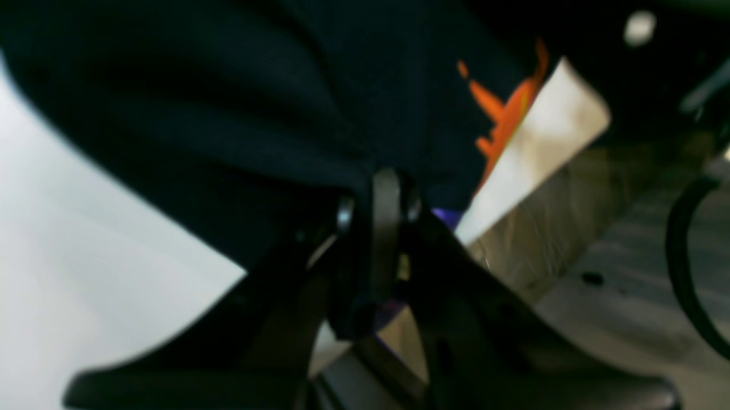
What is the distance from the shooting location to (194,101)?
9.8cm

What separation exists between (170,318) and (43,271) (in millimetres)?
39

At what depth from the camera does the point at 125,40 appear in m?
0.089

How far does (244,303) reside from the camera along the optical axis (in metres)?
0.062

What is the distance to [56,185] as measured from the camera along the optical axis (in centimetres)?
9.2

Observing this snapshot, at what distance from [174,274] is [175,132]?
0.161 feet

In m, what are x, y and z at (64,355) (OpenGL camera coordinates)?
(-0.098, -0.047, -0.097)

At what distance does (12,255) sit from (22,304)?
1.5cm

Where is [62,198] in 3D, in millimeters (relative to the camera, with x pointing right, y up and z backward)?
(-95, 3, -93)

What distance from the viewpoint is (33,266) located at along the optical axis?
92 mm

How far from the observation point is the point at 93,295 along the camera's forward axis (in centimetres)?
9.9

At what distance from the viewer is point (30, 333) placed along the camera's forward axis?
9.3 centimetres

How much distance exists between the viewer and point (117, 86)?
91 mm

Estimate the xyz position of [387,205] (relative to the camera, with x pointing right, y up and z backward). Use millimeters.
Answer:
(5, 1, -97)

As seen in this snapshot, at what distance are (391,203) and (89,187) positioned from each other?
94mm

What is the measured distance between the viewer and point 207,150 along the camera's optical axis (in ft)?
0.324
